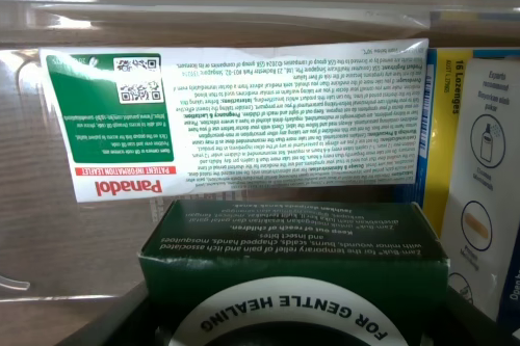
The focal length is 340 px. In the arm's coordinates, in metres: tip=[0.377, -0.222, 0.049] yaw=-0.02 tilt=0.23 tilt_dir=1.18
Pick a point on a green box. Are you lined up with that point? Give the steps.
Green box: at (292, 272)
Going straight down, the gripper lands at: (293, 279)
Error right in the image: about -0.002 m
Error up in the image: about 0.019 m
Image right, in the arm's axes = (cos(yaw), sin(yaw)) = (cos(-0.02), sin(-0.02)) = (1.000, -0.020)
Image up, in the arm's axes = (-sin(yaw), cos(yaw)) = (0.020, 1.000)
Move = error right * image right + error up * image up = -0.002 * (1.000, -0.020) + 0.019 * (0.020, 1.000) = (-0.002, 0.019) m
Goal = tip + move = (0.377, -0.222) + (-0.002, 0.019) = (0.375, -0.203) m
Distance to move = sqrt((-0.002)^2 + 0.019^2) = 0.019 m
Lined up (within 0.02 m)? 0.019 < 0.02, so yes
